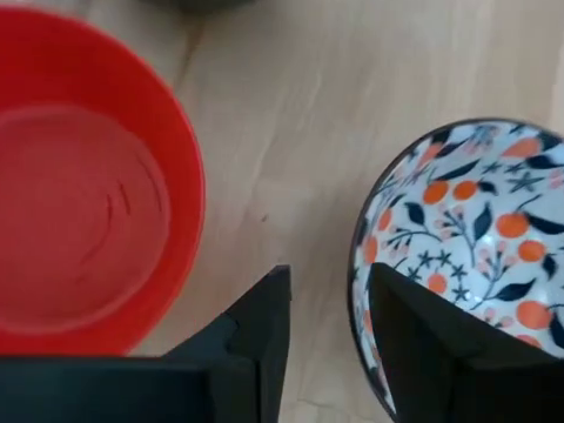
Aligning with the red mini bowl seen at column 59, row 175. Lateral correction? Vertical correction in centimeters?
10.4 centimeters left; 1.6 centimeters up

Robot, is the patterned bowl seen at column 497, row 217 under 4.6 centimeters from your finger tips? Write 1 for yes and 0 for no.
0

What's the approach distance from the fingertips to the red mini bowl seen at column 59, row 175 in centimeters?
~5.3 centimeters

